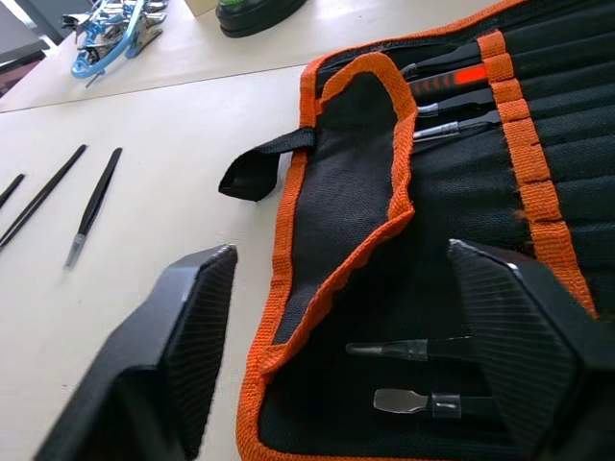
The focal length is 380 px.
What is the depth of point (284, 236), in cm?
16.5
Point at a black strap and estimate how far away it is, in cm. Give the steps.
Location: (258, 164)
Endpoints: (233, 197), (292, 131)
Apparent size = √((292 − 233)² + (197 − 131)²) = 89 px
Real size ≈ 4.5 cm
Distance from the camera = focal length × real size ÷ apparent size = 380 × 4.5 ÷ 89 = 19.2 cm
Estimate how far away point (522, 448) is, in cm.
6.9
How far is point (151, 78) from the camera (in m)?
0.366
